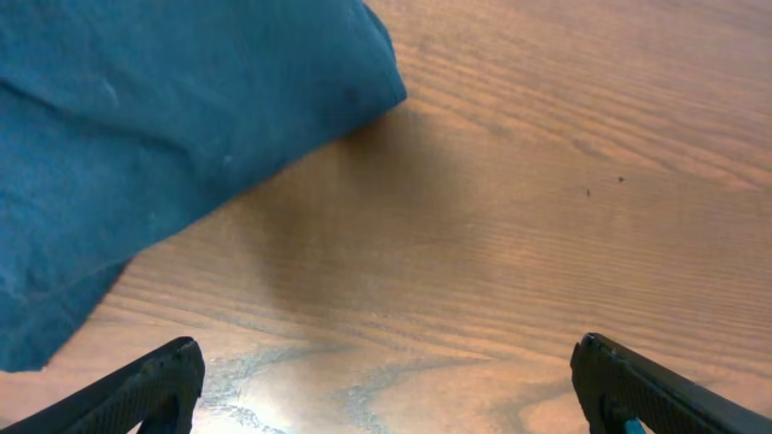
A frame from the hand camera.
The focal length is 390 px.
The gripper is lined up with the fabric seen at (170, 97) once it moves 117 millimetres to the left and 38 millimetres up.
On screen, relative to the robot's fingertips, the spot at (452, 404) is lower.
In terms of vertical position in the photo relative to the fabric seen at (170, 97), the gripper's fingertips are further down.
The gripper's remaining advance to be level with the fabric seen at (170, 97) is 146 millimetres.
